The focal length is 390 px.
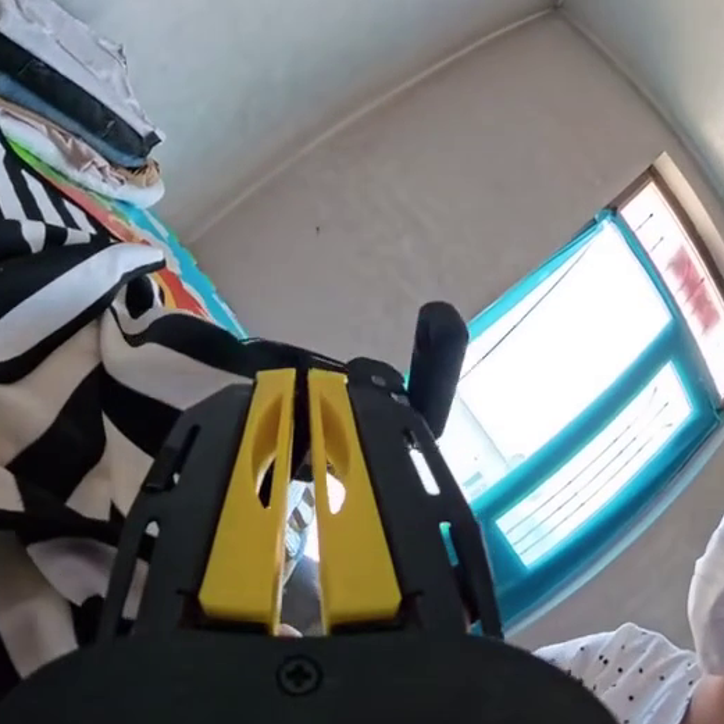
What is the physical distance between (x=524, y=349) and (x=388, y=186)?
109.1 cm

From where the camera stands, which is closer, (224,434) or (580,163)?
(224,434)

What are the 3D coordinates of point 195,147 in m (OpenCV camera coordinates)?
(-0.606, -0.812, 1.256)

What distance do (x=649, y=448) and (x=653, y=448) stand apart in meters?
0.032

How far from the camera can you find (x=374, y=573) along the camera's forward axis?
0.216 ft

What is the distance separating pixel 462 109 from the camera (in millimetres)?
1798

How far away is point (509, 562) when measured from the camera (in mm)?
1969

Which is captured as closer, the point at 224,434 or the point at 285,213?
the point at 224,434

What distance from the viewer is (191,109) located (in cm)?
106.8

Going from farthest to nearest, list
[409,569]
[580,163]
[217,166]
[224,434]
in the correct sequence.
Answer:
[580,163] → [217,166] → [224,434] → [409,569]

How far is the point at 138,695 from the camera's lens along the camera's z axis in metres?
0.037

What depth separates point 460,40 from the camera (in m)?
1.666

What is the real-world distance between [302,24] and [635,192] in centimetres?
187.3

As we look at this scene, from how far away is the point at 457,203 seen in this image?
1.820 meters

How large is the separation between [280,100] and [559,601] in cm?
291.5

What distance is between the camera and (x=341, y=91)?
5.022 feet

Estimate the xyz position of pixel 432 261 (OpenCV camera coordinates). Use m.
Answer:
(0.344, -0.475, 1.833)

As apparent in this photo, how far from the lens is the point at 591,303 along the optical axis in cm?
196.5

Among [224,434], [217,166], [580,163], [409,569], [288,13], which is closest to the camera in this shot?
[409,569]

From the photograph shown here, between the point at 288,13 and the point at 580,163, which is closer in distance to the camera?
the point at 288,13

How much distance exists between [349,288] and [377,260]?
189 mm

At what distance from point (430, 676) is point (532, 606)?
252.7 centimetres

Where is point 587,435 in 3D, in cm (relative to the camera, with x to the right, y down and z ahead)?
(125.6, 39.8, 197.6)
